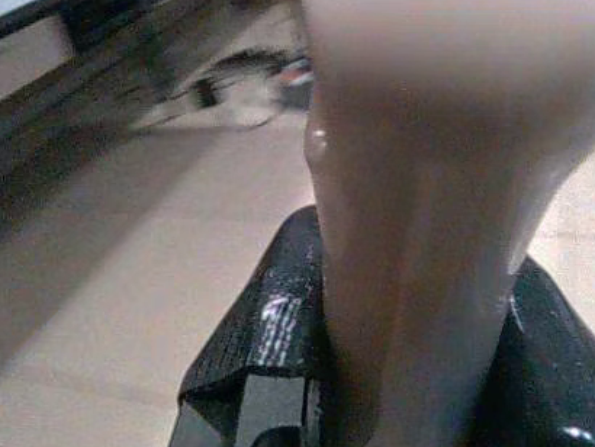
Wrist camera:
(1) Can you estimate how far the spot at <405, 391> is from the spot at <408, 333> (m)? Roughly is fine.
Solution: Best guess: 0.01 metres.
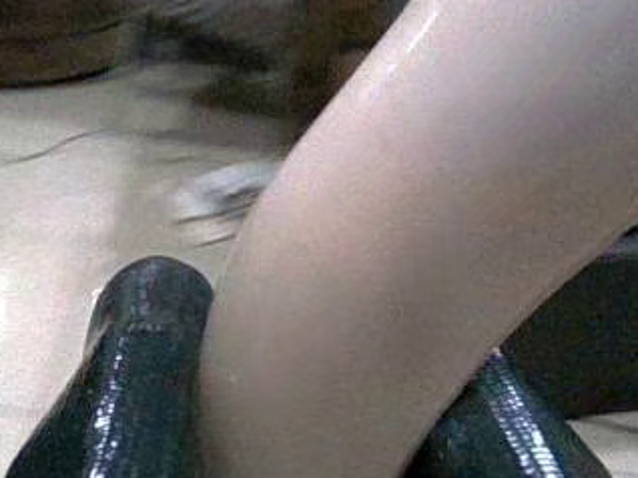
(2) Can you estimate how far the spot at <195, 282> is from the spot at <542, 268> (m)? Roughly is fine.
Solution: Best guess: 0.04 metres.
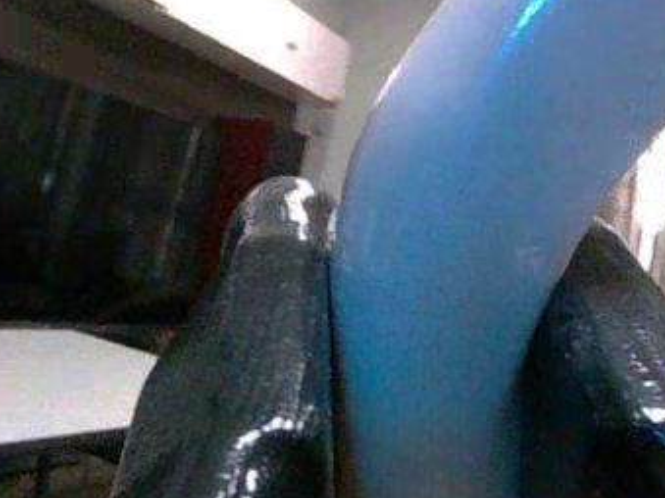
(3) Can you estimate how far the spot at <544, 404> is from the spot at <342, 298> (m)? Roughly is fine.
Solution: Best guess: 0.02 metres.
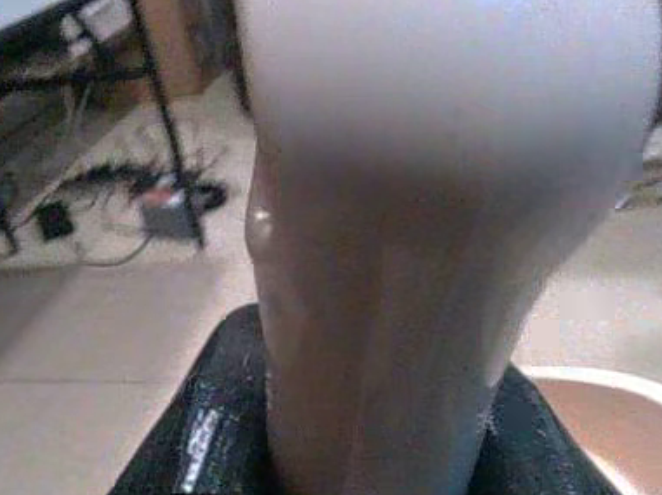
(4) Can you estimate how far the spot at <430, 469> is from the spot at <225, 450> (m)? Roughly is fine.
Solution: Best guess: 0.02 metres.
